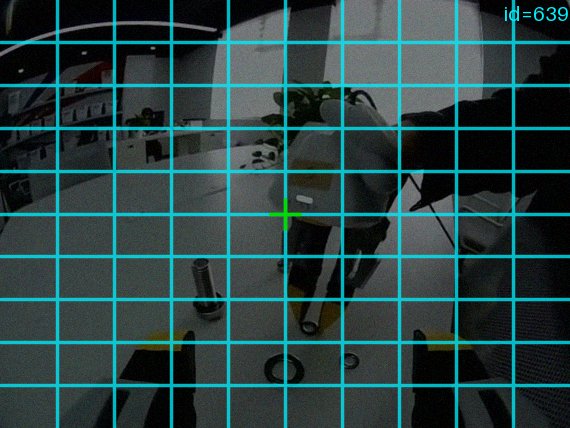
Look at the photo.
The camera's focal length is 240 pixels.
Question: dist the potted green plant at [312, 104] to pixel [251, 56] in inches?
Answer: 136.5 in

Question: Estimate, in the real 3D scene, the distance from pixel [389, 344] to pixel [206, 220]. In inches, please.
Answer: 15.0 in

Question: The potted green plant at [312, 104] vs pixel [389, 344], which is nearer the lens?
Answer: pixel [389, 344]

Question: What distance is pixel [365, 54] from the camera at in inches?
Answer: 88.7 in

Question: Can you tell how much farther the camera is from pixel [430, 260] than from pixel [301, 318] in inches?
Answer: 5.3 in

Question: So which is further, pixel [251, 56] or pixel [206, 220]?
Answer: pixel [251, 56]

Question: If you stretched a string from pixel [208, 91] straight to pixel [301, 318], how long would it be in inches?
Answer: 192.5 in

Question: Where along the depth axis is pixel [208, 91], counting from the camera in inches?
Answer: 161.1 in

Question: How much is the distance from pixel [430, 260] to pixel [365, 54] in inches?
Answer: 112.7 in

